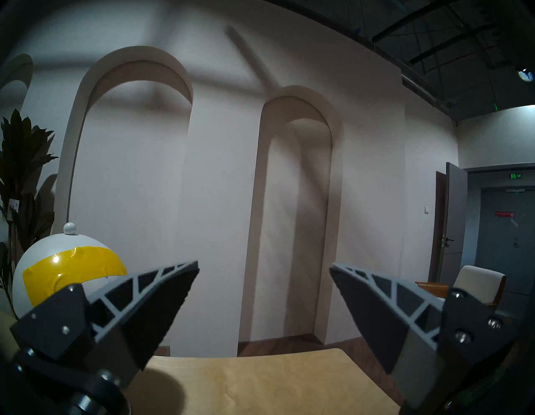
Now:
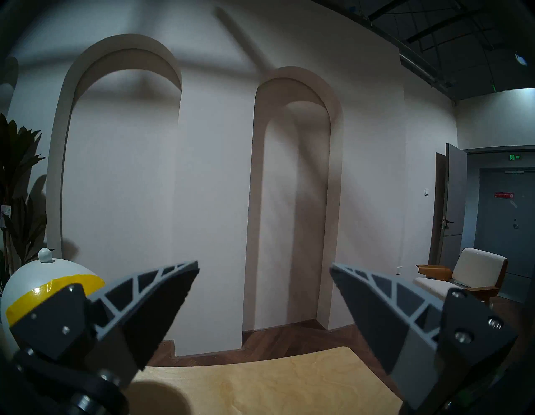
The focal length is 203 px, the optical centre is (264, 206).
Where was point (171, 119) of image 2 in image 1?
[181, 129]
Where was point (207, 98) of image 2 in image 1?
[216, 112]
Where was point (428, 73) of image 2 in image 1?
[430, 94]
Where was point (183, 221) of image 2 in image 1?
[186, 227]
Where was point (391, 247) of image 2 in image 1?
[390, 263]
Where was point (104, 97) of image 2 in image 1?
[118, 105]
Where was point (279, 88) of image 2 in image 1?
[284, 105]
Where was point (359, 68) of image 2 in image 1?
[362, 88]
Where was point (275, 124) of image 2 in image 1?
[279, 139]
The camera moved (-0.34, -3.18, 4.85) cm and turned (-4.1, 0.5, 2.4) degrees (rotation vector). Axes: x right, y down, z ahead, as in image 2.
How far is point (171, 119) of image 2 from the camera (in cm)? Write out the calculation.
In image 1: (181, 129)
Lens distortion: small
Corrected for the turn = (181, 129) rotated by (4.1, -0.5, -2.4) degrees = (173, 115)
Shift in y = 115 − 119 = -4 px, too small to triangulate
Depth by eye ≈ 149.8 cm
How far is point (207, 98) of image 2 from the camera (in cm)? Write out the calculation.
In image 1: (216, 112)
Lens distortion: small
Corrected for the turn = (216, 112) rotated by (4.1, -0.5, -2.4) degrees = (208, 96)
Shift in y = 96 − 98 = -2 px, too small to triangulate
Depth by eye ≈ 147.9 cm
